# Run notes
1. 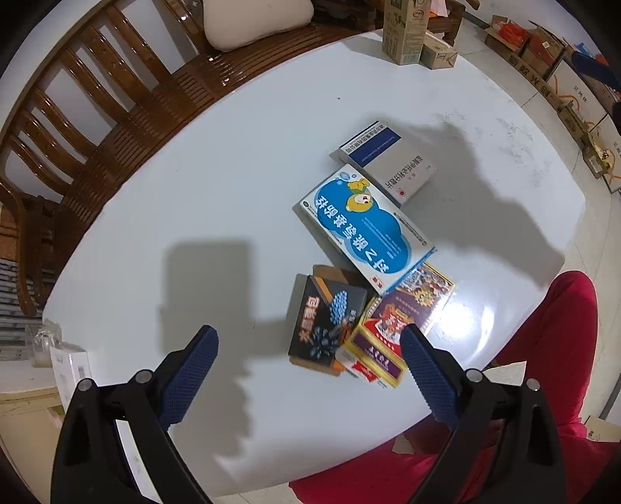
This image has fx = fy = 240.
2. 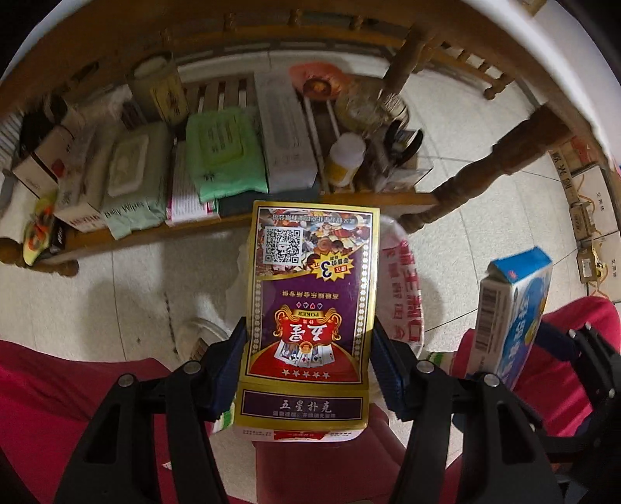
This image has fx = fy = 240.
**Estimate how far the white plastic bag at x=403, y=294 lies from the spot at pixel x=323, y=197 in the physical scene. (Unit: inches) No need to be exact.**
8

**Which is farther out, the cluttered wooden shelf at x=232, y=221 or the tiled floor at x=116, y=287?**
tiled floor

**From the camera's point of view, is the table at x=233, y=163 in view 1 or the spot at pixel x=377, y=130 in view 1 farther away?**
table at x=233, y=163 in view 1

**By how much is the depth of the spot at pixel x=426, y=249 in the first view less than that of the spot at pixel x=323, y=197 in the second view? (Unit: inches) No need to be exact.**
8

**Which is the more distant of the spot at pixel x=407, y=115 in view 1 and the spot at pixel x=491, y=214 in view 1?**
spot at pixel x=407, y=115 in view 1

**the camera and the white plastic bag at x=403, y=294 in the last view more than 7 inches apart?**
Yes.

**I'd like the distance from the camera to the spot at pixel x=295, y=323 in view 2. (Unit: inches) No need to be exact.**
4

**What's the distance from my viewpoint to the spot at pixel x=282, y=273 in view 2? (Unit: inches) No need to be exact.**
4

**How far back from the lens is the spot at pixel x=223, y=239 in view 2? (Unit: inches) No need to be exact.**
20

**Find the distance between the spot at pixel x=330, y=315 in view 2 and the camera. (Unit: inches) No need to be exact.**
4

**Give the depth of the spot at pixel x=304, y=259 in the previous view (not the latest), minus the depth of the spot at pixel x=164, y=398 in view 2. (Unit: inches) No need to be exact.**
6

